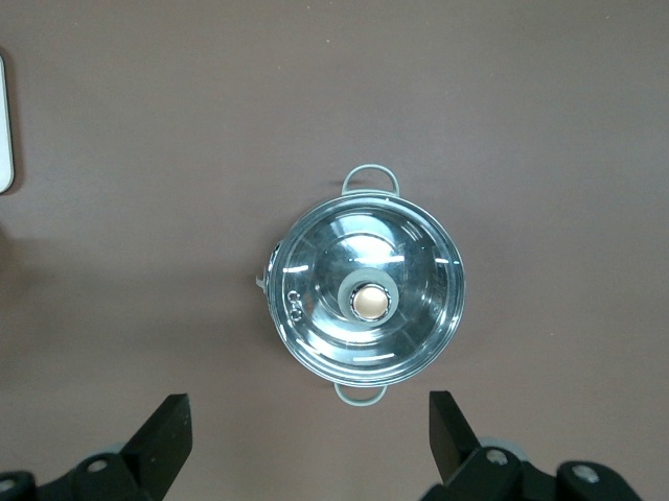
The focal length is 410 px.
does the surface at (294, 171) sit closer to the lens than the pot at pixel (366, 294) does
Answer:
No
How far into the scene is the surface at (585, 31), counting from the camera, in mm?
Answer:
About 591 millimeters
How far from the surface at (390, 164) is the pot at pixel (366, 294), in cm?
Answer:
About 24.3 centimeters
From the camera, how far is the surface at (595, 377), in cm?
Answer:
About 64.2 centimeters
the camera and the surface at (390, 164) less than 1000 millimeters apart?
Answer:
Yes
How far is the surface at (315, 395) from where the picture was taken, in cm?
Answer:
About 63.9 centimeters
